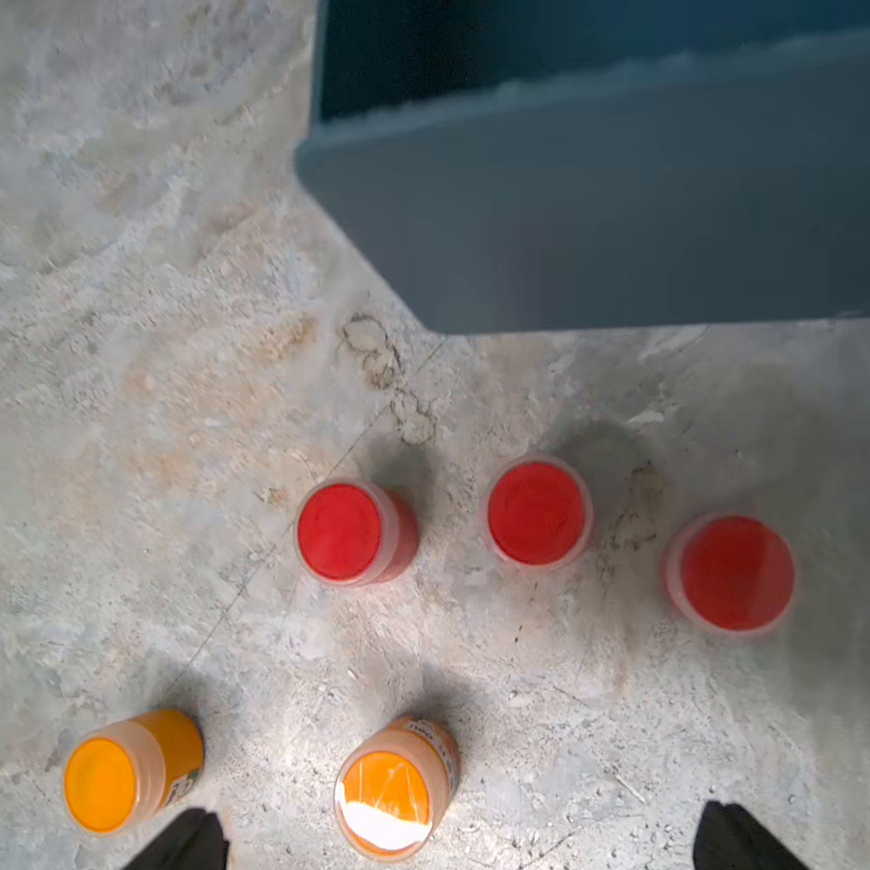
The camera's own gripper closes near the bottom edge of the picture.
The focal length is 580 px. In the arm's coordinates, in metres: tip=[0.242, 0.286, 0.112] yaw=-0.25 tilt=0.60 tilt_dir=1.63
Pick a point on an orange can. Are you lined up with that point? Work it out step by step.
Orange can: pixel (135, 764)
Spot straight below the gripper: (515, 700)
Error right in the picture: about -0.125 m
Error up in the picture: about -0.020 m
Picture right, in the arm's axes = (cos(yaw), sin(yaw)) = (cos(-0.25), sin(-0.25)) = (0.969, -0.247)
Picture up, in the arm's axes = (-sin(yaw), cos(yaw)) = (0.247, 0.969)
Move = error right * picture right + error up * picture up = -0.125 * (0.969, -0.247) + (-0.020) * (0.247, 0.969) = (-0.126, 0.011) m
Goal = tip + move = (0.242, 0.286) + (-0.126, 0.011) = (0.116, 0.297) m
Length of the move = sqrt((-0.126)^2 + 0.011^2) = 0.126 m
Lined up (within 0.02 m)? 0.126 >= 0.02, so no
